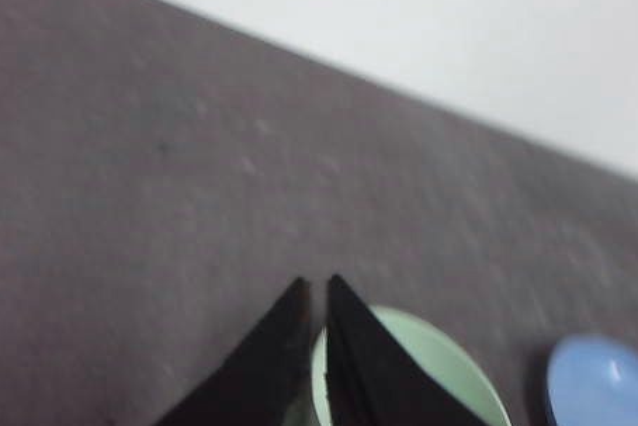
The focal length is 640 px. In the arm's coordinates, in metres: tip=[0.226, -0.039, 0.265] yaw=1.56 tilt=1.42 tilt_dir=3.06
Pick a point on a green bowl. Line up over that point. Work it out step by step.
Green bowl: pixel (437, 360)
Where the gripper would land: below the image
Gap right in the image ≈ 0.175 m
Gap up in the image ≈ 0.206 m
Image right, in the arm's axes = (cos(yaw), sin(yaw)) = (cos(1.56), sin(1.56)) = (0.011, 1.000)
Image up, in the arm's axes = (-sin(yaw), cos(yaw)) = (-1.000, 0.011)
Move = gap right · image right + gap up · image up = 0.175 · (0.011, 1.000) + 0.206 · (-1.000, 0.011) = (-0.204, 0.177) m
Goal = tip + move = (0.226, -0.039) + (-0.204, 0.177) = (0.022, 0.138) m
Length of the move = √((-0.204)² + 0.177²) = 0.270 m
Lined up already (within 0.02 m)? 0.270 ≥ 0.02, so no
